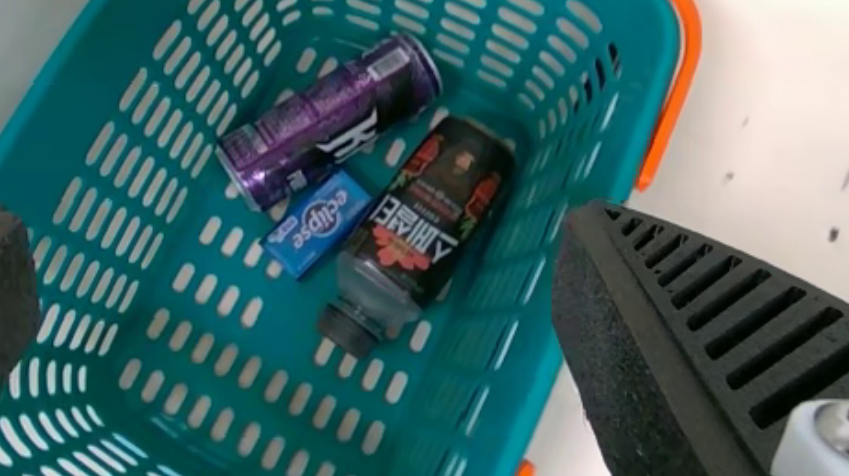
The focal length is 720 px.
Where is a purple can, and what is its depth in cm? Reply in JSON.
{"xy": [329, 122], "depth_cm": 46.5}
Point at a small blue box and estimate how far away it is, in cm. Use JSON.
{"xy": [318, 219], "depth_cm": 48.0}
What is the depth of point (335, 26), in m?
0.53
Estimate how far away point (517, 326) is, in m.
0.34
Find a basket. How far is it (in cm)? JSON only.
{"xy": [87, 70], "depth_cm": 34.0}
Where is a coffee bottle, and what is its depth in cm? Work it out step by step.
Location: (427, 219)
Endpoints: (338, 342), (491, 135)
Apparent span = sqrt((491 - 338)^2 + (342 - 135)^2) = 257 px
Actual span ≈ 15.9 cm
Depth = focal length * actual span / apparent span = 720 * 15.9 / 257 = 44.5 cm
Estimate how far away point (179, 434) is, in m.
0.46
